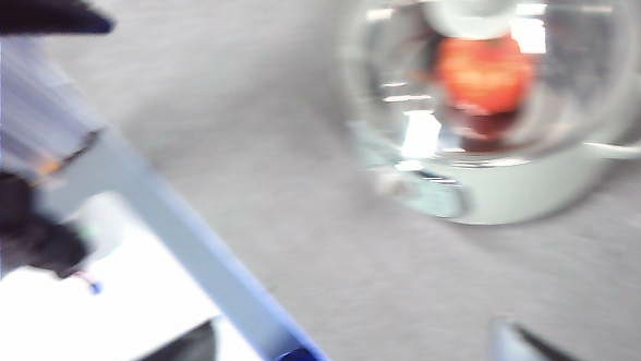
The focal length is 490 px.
teleop check: sideways distance from claw to the orange pumpkin at pixel [482, 71]? -> 4.1 in right
In this picture, how far from the camera is the orange pumpkin at pixel [482, 71]? -> 16.2 in
Where is the pot at pixel [523, 182] left-right relative to the gripper fingers, and how far? -> 5.0 in right
What's the depth of the pot at pixel [523, 182] in this frame? -> 14.7 in
Need the vertical delta between the gripper's pointing axis and the orange pumpkin at pixel [482, 71] in gripper coordinates. -> 2.0 in up
